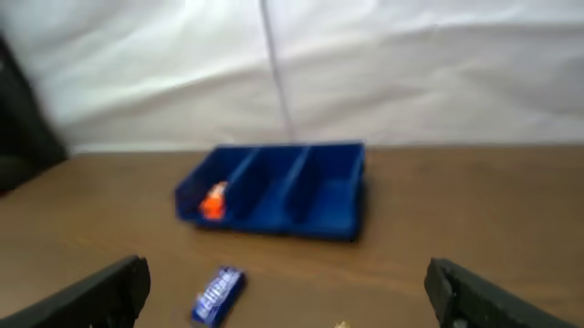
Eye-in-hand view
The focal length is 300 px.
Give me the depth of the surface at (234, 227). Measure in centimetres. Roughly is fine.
Around 47 cm
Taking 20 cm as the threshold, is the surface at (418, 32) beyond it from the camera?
Yes
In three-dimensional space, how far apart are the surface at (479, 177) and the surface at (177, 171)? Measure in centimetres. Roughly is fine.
Around 62 cm
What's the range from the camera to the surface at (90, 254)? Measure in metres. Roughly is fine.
Around 0.52 m
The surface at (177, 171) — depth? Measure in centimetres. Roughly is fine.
Around 72 cm
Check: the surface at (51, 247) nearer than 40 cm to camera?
No
